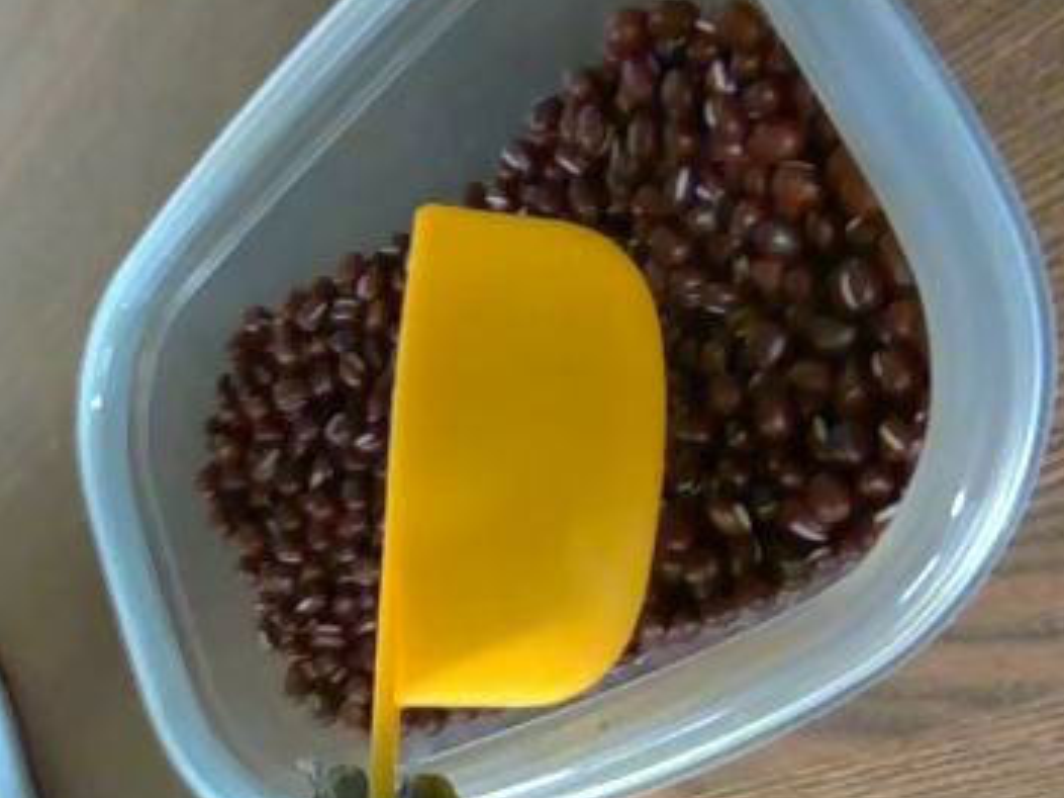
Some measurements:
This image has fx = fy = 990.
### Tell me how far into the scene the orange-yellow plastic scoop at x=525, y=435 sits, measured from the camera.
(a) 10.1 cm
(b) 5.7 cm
(a)

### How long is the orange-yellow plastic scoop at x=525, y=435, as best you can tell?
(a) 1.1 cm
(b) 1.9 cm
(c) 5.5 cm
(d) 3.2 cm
(c)

